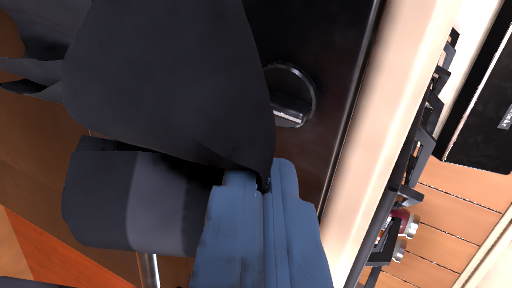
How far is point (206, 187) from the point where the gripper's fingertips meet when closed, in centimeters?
2.4

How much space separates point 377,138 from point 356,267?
199 mm

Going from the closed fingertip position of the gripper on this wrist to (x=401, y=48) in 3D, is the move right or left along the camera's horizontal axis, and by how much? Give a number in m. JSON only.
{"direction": "right", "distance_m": 0.075}

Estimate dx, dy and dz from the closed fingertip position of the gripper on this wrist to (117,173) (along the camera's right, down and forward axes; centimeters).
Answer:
(-5.7, -0.4, 0.2)

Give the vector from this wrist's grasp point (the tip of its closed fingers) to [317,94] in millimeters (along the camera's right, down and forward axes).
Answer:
(39, -48, 84)

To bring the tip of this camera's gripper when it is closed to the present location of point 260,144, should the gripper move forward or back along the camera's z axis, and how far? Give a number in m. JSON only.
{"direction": "back", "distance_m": 0.027}

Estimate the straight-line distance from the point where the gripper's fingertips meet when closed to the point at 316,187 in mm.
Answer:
139

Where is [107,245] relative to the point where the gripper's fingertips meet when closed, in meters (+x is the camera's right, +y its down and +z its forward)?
(-0.063, 0.026, 0.006)

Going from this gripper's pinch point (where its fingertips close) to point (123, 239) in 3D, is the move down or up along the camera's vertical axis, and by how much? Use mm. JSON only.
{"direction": "down", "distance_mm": 22}

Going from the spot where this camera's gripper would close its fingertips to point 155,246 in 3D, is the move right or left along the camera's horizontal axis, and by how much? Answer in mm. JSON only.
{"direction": "left", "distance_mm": 40}

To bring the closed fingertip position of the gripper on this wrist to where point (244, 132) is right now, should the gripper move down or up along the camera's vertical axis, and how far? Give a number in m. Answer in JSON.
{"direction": "up", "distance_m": 0.020}

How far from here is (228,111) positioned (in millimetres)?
123

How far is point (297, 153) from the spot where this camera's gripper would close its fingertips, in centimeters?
12.5

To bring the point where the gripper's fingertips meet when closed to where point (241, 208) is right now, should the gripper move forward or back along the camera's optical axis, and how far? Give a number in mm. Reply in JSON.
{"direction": "back", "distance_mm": 44}

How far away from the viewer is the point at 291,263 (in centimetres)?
9.2

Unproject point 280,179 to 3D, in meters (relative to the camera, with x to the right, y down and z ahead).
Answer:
(0.009, 0.012, 0.131)

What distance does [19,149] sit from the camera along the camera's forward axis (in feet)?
1.546

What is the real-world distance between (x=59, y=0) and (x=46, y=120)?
0.204 meters

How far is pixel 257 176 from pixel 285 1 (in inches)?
4.95

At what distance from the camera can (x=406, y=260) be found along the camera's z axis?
117.8 cm
